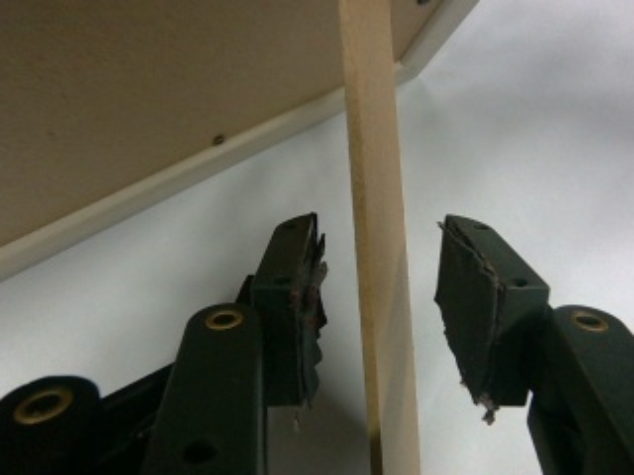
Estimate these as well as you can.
[INFO] point (621, 208) depth value: 19.9cm
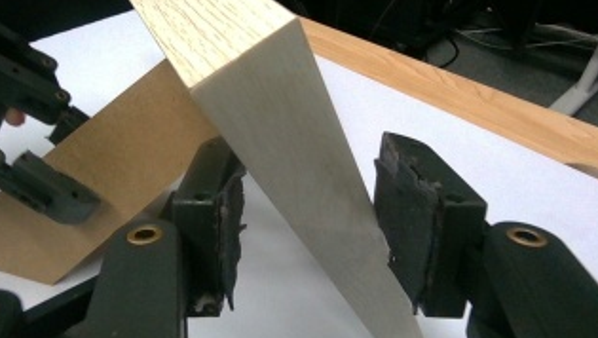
[INFO] point (559, 37) depth value: 174.0cm
